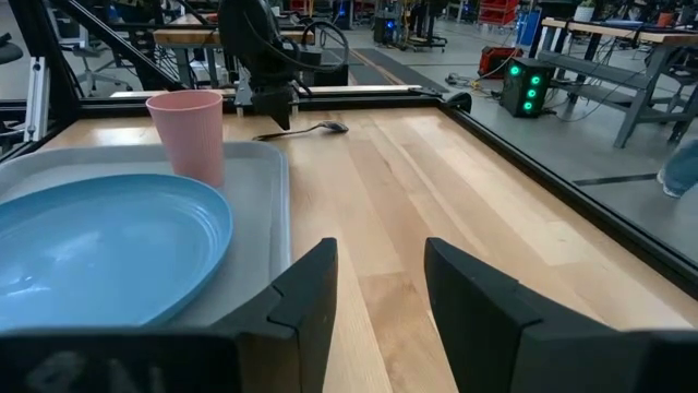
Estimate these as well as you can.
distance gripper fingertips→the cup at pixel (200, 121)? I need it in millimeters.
341 mm.
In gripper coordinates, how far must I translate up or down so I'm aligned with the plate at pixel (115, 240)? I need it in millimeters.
107 mm down.
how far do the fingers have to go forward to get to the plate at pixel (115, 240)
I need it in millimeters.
206 mm.
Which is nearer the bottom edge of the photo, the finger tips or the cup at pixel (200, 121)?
The finger tips.
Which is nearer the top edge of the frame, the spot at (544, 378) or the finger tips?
The finger tips.
